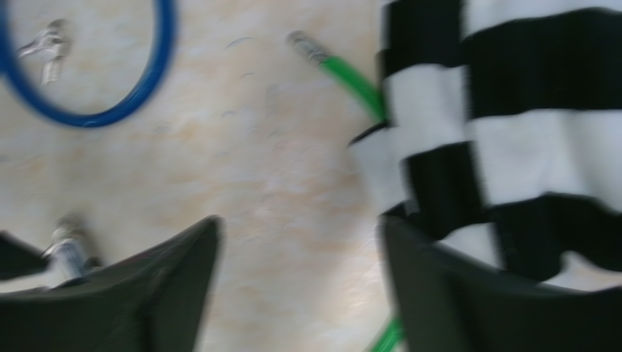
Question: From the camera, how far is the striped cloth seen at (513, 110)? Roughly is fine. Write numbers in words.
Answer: Eight inches.

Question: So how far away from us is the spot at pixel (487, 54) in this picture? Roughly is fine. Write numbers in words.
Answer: Eight inches.

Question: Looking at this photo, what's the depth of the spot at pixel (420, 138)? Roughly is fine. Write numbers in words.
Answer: Eight inches.

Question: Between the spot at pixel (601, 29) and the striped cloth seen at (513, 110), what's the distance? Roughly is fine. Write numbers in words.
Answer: Two inches.

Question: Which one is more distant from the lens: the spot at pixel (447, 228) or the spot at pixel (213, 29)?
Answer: The spot at pixel (213, 29).

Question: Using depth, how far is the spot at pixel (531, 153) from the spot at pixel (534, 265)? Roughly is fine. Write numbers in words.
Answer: Three inches.

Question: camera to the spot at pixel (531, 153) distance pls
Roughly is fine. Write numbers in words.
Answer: Seven inches.

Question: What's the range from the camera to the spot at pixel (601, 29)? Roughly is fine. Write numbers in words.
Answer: Seven inches.

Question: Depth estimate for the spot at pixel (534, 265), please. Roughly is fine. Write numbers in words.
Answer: Eight inches.

